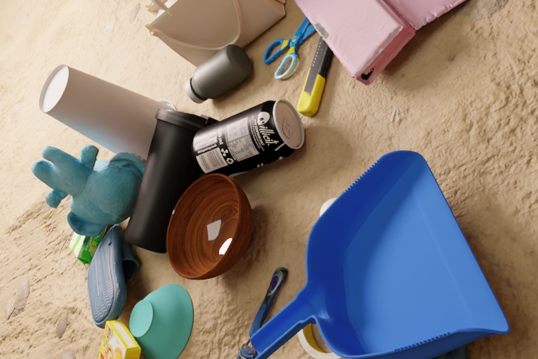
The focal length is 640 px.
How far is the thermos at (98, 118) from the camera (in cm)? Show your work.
Opposite edges: (41, 90), (154, 133)
Physical span across the view ≈ 19.7 cm
Apparent span = √((154 − 41)² + (133 − 90)²) = 121 px
Distance from the camera = focal length × physical span / apparent span = 640 × 19.7 / 121 = 104.2 cm
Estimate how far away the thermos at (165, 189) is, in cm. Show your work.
Opposite edges: (189, 113), (151, 251)
Physical span across the view ≈ 22.1 cm
Apparent span = √((189 − 151)² + (251 − 113)²) = 143 px
Distance from the camera = focal length × physical span / apparent span = 640 × 22.1 / 143 = 98.9 cm
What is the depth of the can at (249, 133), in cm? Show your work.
Opposite edges: (196, 161), (301, 119)
Physical span across the view ≈ 15.6 cm
Apparent span = √((301 − 196)² + (161 − 119)²) = 113 px
Distance from the camera = focal length × physical span / apparent span = 640 × 15.6 / 113 = 88.4 cm
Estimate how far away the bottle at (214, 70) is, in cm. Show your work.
Opposite edges: (188, 97), (247, 54)
Physical span across the view ≈ 11.6 cm
Apparent span = √((247 − 188)² + (97 − 54)²) = 73 px
Distance from the camera = focal length × physical span / apparent span = 640 × 11.6 / 73 = 101.7 cm
